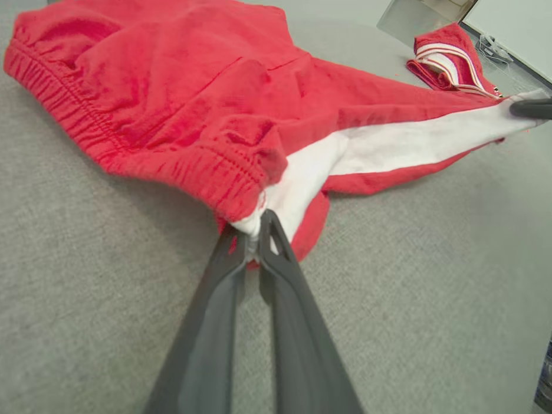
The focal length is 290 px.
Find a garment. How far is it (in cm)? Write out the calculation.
Position in the image: (177, 83)
Edge pixels: (13, 30), (411, 179)
Size in pixels = √((411 - 13)² + (179 - 30)²) = 425 px
Physical size ≈ 26.8 cm
Depth = focal length · physical size / size in pixels = 290 · 26.8 / 425 = 18.3 cm
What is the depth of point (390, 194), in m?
0.213
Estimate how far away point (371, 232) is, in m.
0.182
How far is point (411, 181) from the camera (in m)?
0.230
